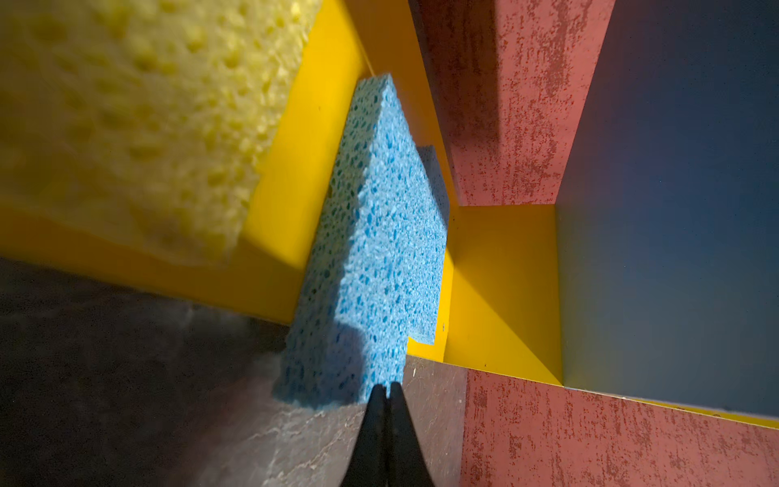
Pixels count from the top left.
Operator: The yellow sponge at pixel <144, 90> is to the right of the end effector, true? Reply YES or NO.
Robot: NO
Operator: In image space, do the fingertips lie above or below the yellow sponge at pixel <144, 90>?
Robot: The fingertips appear below the yellow sponge at pixel <144, 90> in the frame.
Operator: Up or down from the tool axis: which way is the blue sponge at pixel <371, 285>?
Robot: Move up.
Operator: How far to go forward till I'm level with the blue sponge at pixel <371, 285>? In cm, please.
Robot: Around 2.6 centimetres to go.
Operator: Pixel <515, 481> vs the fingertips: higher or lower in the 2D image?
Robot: In the 2D image, pixel <515, 481> appears lower than the fingertips.
